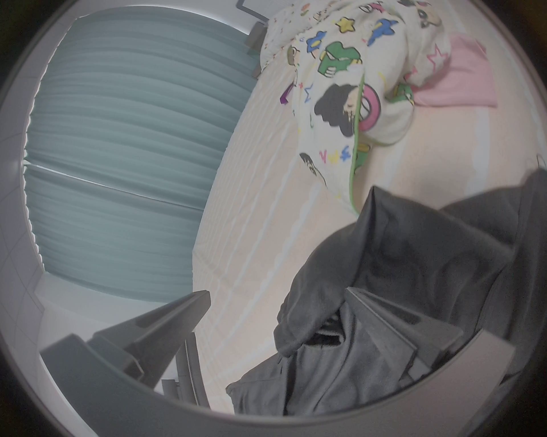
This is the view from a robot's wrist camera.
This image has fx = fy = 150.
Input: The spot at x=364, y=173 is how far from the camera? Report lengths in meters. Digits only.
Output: 0.131
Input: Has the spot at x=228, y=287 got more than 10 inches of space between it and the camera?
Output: Yep
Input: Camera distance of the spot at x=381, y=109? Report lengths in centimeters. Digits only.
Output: 7.6
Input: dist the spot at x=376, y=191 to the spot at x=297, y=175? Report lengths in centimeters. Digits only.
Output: 13.8
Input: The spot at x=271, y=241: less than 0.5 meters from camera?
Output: Yep
